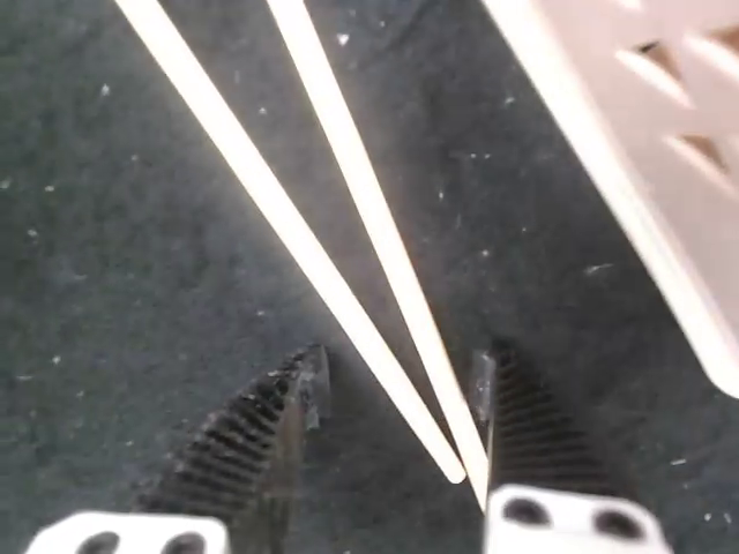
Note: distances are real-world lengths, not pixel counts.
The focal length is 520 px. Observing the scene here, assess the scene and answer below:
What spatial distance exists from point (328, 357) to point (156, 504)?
0.050 meters

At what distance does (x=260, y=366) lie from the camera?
12.0cm

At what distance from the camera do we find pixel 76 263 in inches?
4.22

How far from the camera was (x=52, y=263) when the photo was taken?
0.350ft

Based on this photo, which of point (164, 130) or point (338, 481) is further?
point (338, 481)

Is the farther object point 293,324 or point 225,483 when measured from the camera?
point 293,324

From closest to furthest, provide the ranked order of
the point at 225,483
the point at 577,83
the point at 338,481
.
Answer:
the point at 225,483, the point at 577,83, the point at 338,481

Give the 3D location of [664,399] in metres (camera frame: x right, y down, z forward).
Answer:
(0.078, 0.034, 0.136)

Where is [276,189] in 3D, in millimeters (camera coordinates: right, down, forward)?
(-18, -16, 108)

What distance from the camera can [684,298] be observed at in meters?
0.127

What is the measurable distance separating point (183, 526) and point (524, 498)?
49 mm

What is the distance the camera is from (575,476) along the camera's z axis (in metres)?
0.084

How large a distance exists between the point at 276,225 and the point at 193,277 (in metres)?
0.021

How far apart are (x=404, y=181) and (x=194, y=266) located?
48 millimetres

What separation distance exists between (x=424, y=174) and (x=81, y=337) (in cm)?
8.1

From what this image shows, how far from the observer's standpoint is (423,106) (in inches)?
4.16

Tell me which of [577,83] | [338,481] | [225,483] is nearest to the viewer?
[225,483]

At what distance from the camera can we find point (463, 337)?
12.4 centimetres

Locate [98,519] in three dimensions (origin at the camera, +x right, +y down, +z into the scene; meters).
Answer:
(-0.037, 0.036, 0.075)

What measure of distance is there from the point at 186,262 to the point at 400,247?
0.150 feet

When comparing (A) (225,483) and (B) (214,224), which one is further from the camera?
(B) (214,224)

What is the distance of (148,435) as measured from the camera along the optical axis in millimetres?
123

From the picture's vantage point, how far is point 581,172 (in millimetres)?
114
